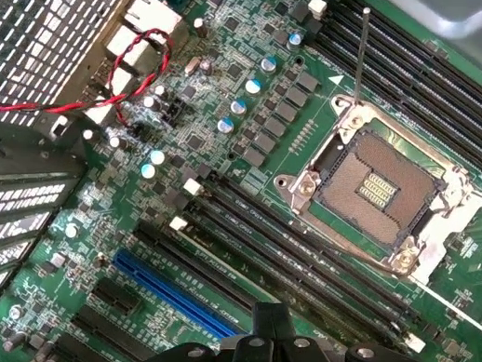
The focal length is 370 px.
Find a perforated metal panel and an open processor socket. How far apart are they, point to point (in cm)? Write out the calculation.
Perforated metal panel: pixel (29, 15), depth ≈ 12.9 cm
Open processor socket: pixel (384, 184), depth ≈ 21.2 cm
Gap across the image ≈ 17.0 cm
Depth gap = 21.2 - 12.9 = 8.3 cm
Distance = √(gap across the image² + depth gap²) = √(17.0² + 8.3²) = 18.9 cm
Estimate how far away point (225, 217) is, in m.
0.213
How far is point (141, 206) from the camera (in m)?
0.213
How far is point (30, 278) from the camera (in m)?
0.214
